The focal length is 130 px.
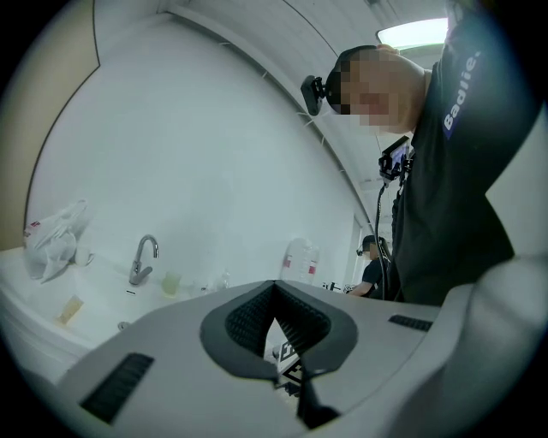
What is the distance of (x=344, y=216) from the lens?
2079 millimetres

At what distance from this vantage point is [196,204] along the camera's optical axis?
664mm

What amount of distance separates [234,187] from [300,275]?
0.803 metres

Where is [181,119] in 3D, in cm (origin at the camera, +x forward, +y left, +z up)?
(57.0, 56.2, 61.3)

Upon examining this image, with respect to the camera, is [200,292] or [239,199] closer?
[200,292]

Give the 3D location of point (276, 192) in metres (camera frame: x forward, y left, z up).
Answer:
(1.064, -0.024, 0.222)

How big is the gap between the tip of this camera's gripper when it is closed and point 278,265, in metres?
1.002

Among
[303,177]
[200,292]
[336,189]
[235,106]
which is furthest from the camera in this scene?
[336,189]

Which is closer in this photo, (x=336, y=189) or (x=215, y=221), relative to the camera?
(x=215, y=221)

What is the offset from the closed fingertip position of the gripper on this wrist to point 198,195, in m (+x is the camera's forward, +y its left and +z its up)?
(0.560, 0.440, 0.191)

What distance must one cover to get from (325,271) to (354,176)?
1714mm

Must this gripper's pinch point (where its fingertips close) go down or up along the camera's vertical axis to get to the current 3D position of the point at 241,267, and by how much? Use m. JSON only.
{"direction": "down", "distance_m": 0.271}

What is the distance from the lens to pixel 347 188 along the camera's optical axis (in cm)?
222.9

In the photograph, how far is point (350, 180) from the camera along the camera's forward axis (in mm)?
2113

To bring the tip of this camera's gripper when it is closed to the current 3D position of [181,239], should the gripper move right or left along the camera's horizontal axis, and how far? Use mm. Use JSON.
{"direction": "left", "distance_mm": 503}

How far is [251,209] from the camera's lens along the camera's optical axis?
0.899m

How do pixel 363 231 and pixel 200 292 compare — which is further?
pixel 363 231

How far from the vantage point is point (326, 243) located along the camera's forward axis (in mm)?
1617

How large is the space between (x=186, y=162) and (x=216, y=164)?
182 millimetres

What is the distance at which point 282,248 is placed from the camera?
1084 mm

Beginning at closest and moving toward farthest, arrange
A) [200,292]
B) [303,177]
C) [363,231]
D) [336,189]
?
[200,292], [303,177], [336,189], [363,231]

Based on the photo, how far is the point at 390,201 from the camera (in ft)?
7.806

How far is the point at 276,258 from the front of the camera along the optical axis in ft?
3.402

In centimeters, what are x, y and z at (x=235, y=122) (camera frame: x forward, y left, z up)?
(81.4, 28.6, 72.5)

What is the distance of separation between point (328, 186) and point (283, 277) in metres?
1.333

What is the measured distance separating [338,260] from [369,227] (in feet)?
7.617

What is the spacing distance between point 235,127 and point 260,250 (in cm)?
93.2
